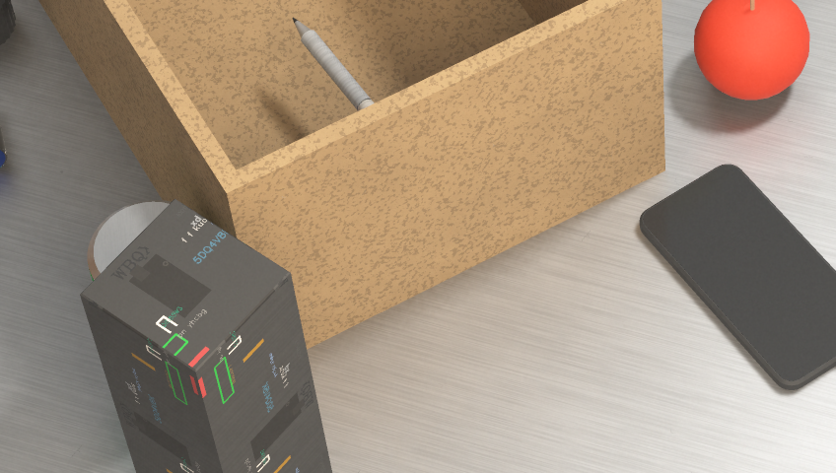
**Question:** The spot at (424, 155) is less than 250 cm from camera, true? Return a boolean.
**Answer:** True

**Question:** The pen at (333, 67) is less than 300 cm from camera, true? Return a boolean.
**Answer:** True

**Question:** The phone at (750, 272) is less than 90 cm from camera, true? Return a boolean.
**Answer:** False

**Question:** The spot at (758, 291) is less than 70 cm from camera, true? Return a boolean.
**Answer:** False

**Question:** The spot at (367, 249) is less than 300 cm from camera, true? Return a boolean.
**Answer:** True

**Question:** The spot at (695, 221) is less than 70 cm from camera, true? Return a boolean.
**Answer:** False

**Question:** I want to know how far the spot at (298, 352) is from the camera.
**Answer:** 149 cm

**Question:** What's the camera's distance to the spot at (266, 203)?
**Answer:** 155 cm

